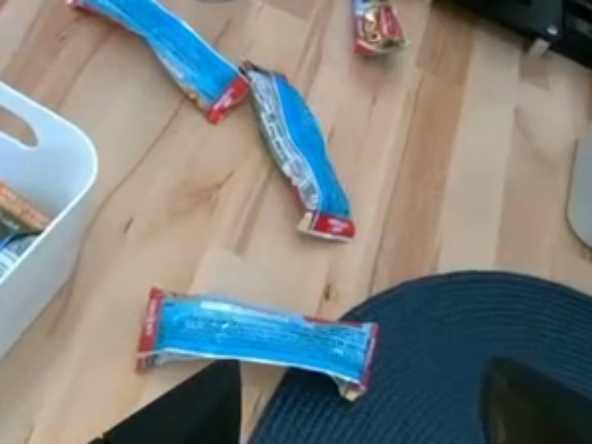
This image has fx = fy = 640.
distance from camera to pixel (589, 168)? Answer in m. ~0.463 meters.
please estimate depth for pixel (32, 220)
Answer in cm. ~31.8 centimeters.
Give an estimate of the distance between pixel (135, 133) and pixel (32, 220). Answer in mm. ~97 millimeters.
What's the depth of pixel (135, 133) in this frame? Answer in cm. ~39.4 centimeters.
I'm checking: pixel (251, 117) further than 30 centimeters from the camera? Yes.
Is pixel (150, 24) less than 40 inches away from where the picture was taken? Yes.
